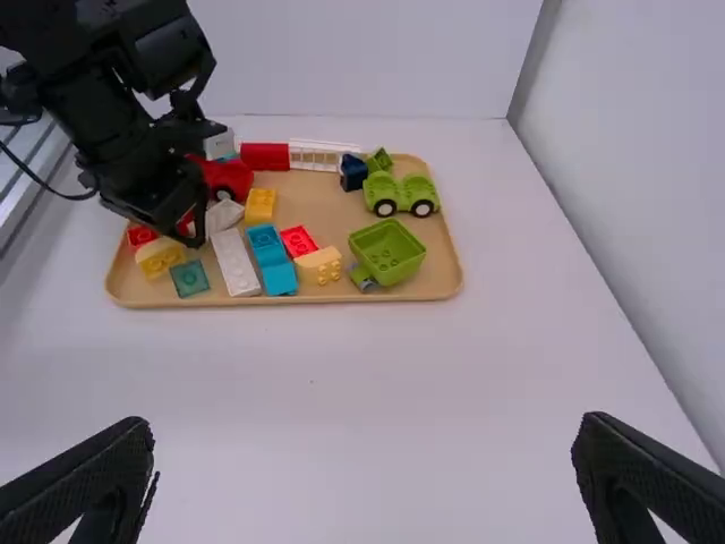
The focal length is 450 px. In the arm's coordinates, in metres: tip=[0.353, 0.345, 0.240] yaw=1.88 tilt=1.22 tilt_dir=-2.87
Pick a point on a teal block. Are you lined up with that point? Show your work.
Teal block: at (189, 279)
Where the gripper would land if lowered straight down: below the image
Error right in the image: about -0.162 m
Error up in the image: about 0.279 m
Image right, in the arm's axes = (cos(yaw), sin(yaw)) = (cos(1.88), sin(1.88)) = (-0.304, 0.953)
Image up, in the arm's axes = (-sin(yaw), cos(yaw)) = (-0.953, -0.304)
Move = error right * image right + error up * image up = -0.162 * (-0.304, 0.953) + 0.279 * (-0.953, -0.304) = (-0.217, -0.239) m
Target = tip + move = (0.353, 0.345) + (-0.217, -0.239) = (0.136, 0.106) m
Length of the move = sqrt((-0.217)^2 + (-0.239)^2) = 0.323 m
Lined up (within 0.02 m)? 0.323 >= 0.02, so no
